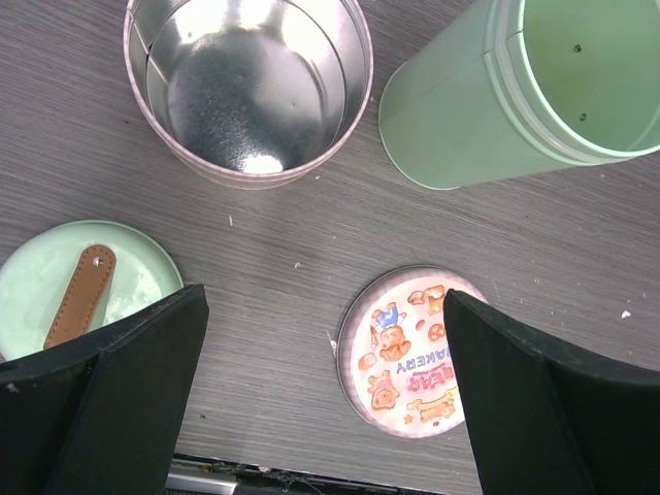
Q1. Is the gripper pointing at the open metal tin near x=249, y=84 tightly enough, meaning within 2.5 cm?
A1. nope

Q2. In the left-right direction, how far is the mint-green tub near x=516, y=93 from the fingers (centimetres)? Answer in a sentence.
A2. It's 8.0 cm to the right.

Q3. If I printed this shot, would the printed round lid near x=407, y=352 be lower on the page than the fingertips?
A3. Yep.

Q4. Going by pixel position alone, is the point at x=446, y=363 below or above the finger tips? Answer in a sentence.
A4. In the photo, the point at x=446, y=363 is below the finger tips.

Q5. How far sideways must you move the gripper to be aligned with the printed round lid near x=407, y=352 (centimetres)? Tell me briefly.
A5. Around 6.1 cm to the right.

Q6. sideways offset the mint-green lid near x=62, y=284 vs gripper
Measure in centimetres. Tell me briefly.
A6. From here, 15.5 cm to the left.

